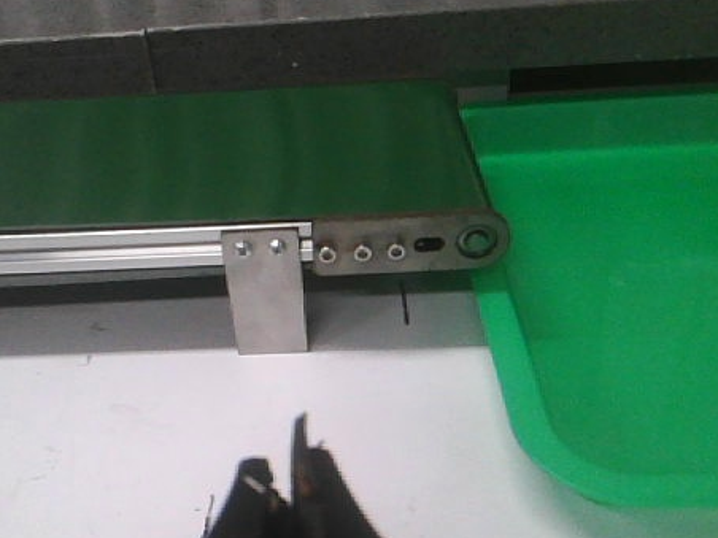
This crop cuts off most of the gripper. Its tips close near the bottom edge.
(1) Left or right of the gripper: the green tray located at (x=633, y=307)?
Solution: right
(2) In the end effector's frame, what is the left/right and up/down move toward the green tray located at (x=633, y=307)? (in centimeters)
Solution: right 16.5 centimeters and down 6.3 centimeters
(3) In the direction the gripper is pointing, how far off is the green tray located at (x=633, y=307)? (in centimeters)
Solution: 25.1 centimeters
